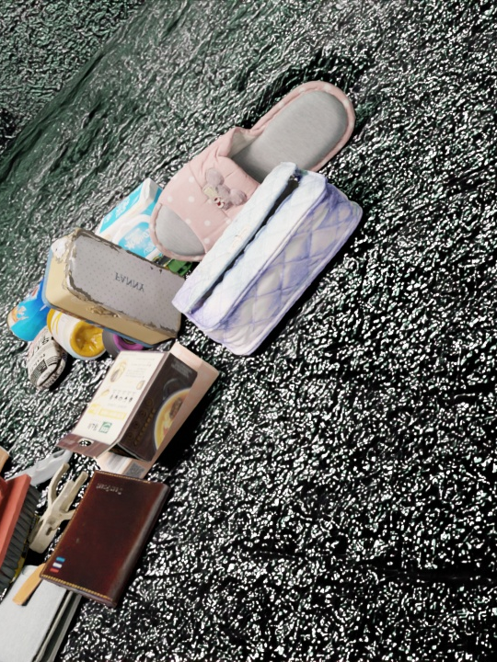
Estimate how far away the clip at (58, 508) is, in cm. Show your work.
Edge pixels: (69, 464), (33, 551)
Actual size ≈ 10.6 cm
Size in pixels = √((69 - 33)² + (551 - 464)²) = 94 px
Focal length ≈ 840 px
Distance = focal length × actual size / size in pixels = 840 × 10.6 / 94 = 94.7 cm
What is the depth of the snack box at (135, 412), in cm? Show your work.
Edge pixels: (166, 351), (92, 457)
Actual size ≈ 12.9 cm
Size in pixels = √((166 - 92)² + (457 - 351)²) = 129 px
Distance = focal length × actual size / size in pixels = 840 × 12.9 / 129 = 84.0 cm
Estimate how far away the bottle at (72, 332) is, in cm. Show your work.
Edge pixels: (47, 327), (105, 350)
Actual size ≈ 9.1 cm
Size in pixels = √((105 - 47)² + (350 - 327)²) = 62 px
Distance = focal length × actual size / size in pixels = 840 × 9.1 / 62 = 123.3 cm
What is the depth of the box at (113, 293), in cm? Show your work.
Edge pixels: (47, 262), (182, 316)
Actual size ≈ 16.9 cm
Size in pixels = √((182 - 47)² + (316 - 262)²) = 145 px
Distance = focal length × actual size / size in pixels = 840 × 16.9 / 145 = 97.9 cm
